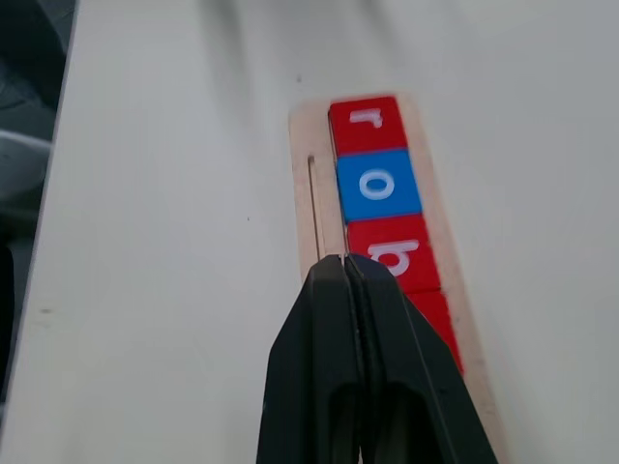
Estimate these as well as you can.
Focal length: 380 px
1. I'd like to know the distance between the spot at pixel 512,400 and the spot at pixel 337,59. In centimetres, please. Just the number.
17.9
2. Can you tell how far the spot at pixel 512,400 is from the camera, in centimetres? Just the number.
13.8
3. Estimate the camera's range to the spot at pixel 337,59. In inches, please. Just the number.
8.1
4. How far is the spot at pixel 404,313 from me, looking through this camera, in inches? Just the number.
2.6
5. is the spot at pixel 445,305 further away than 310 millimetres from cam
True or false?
False
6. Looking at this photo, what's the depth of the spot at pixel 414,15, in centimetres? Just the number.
21.6
